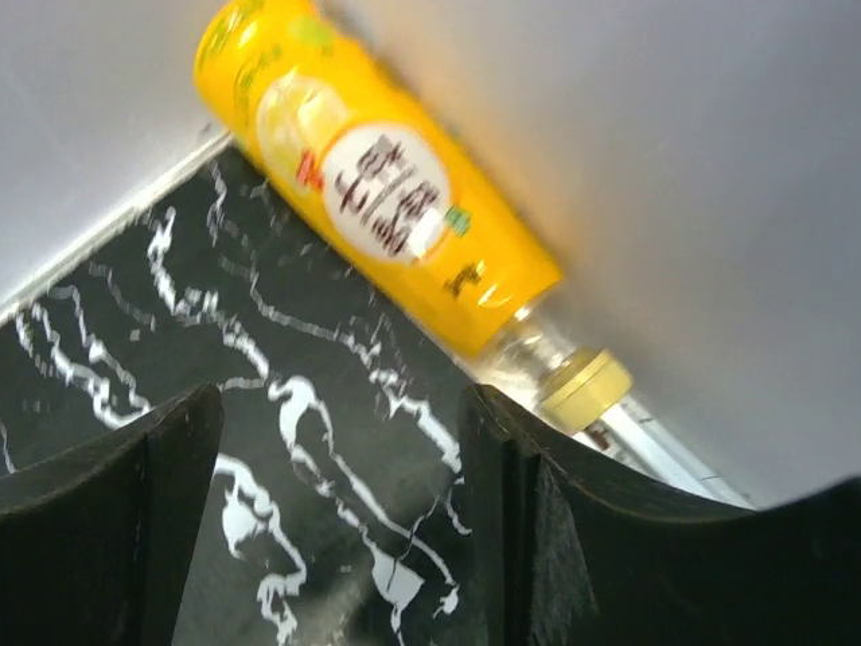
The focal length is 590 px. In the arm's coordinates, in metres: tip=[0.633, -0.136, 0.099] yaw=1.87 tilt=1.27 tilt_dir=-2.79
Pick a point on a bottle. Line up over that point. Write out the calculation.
Bottle: at (370, 171)
Going straight down, the gripper lands at: (381, 451)
Error right in the picture ≈ 0.005 m
Error up in the picture ≈ 0.094 m
Picture right, in the arm's axes = (cos(yaw), sin(yaw)) = (cos(1.87), sin(1.87)) = (-0.295, 0.956)
Picture up, in the arm's axes = (-sin(yaw), cos(yaw)) = (-0.956, -0.295)
Move = error right × picture right + error up × picture up = 0.005 × (-0.295, 0.956) + 0.094 × (-0.956, -0.295) = (-0.091, -0.023) m
New position = tip + move = (0.633, -0.136) + (-0.091, -0.023) = (0.542, -0.159) m
Length of the move = √((-0.091)² + (-0.023)²) = 0.094 m
Lined up before moving (within 0.02 m)? 0.094 ≥ 0.02, so no
